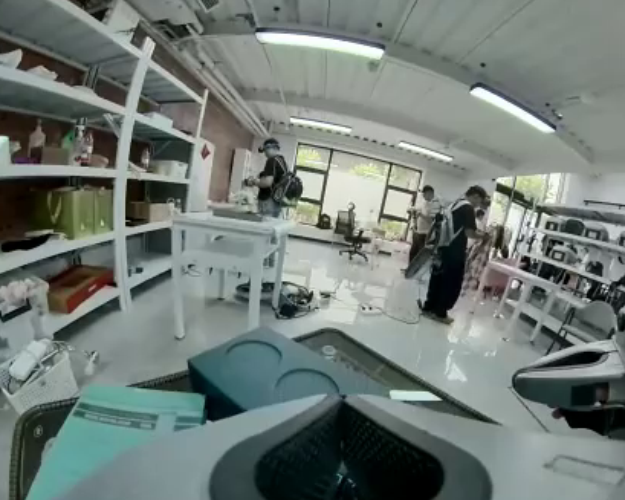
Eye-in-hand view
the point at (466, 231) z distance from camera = 2.2 metres.
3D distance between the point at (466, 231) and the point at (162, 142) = 3.5 metres.
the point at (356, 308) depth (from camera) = 2.3 metres.
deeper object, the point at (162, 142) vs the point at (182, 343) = The point at (162, 142).
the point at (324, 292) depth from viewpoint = 2.5 metres.
